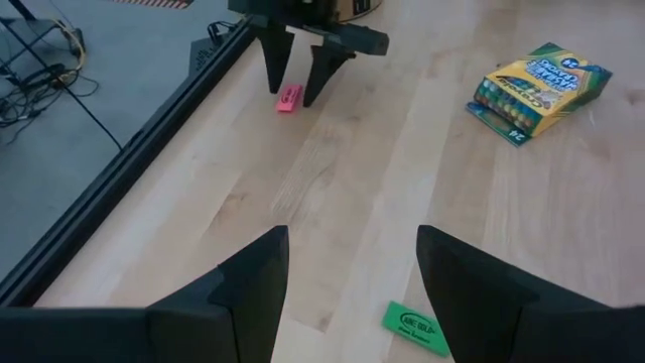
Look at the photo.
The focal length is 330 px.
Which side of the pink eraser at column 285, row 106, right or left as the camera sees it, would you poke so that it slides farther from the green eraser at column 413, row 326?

right

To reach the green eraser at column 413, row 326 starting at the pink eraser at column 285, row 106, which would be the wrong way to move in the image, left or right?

left

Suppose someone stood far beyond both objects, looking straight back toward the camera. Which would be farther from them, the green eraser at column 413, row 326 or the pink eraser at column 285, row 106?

the green eraser

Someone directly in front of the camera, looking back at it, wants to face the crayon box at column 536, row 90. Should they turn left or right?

left

